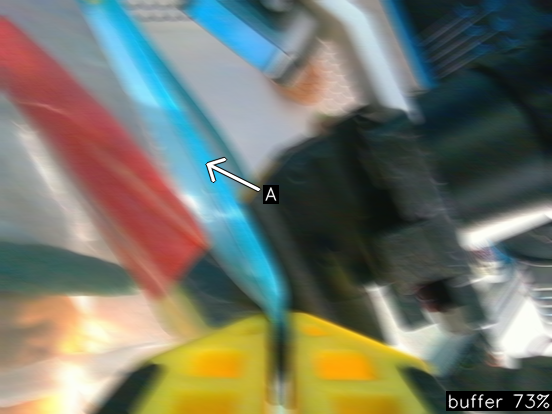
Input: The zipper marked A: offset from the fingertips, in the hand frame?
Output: 0.7 inches left, 1.8 inches up, 0.4 inches forward
